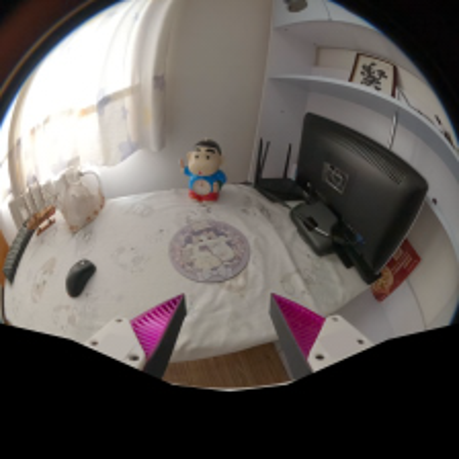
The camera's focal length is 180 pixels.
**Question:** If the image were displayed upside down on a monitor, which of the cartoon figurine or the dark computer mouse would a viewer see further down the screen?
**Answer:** the cartoon figurine

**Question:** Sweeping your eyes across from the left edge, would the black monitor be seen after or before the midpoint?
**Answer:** after

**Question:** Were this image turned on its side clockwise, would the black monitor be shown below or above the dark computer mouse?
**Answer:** below

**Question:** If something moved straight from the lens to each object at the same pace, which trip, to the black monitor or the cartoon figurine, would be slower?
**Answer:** the cartoon figurine

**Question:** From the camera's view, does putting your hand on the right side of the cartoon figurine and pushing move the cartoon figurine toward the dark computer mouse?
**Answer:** yes

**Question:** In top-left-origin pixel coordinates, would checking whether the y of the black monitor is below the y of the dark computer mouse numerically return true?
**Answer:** yes

